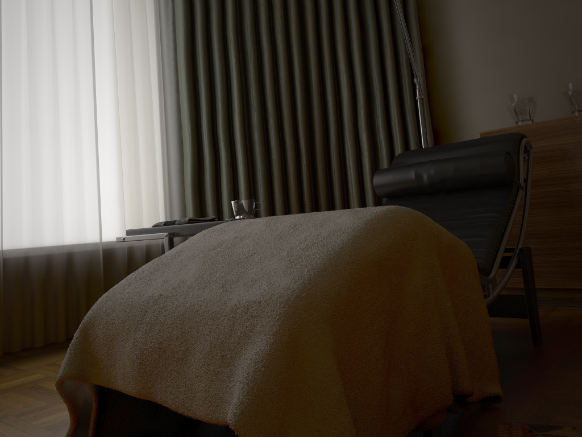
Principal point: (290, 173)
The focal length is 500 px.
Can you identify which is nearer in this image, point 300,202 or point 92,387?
point 92,387

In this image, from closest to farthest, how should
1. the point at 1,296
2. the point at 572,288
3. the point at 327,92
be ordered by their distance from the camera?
the point at 1,296, the point at 572,288, the point at 327,92

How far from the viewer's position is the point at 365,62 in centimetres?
316

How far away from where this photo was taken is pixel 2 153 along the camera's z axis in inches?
88.4

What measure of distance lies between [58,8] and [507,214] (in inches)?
90.1

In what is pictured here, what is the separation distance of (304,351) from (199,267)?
38 centimetres

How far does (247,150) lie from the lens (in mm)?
2996

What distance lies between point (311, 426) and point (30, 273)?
75.8 inches

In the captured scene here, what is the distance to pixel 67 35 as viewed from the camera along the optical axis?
2.54 m

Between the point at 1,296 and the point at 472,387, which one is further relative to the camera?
the point at 1,296

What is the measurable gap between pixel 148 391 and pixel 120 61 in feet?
7.26

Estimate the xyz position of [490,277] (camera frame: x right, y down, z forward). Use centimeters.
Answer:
(61, 32, 153)

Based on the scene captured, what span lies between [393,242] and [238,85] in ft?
6.88

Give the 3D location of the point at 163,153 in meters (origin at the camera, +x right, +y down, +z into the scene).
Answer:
(-0.74, -0.12, 2.91)

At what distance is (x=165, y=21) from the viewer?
302 centimetres

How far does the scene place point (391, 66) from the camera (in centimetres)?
310

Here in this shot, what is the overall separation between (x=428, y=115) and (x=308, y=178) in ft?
2.74

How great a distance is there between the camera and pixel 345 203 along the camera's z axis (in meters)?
3.11

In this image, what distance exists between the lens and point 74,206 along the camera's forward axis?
2.45m

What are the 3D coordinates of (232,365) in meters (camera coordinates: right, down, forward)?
(-0.09, 0.31, 0.81)

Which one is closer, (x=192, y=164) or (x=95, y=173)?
(x=95, y=173)

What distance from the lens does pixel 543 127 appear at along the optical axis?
8.11 feet

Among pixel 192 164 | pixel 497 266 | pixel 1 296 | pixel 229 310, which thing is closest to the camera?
pixel 229 310
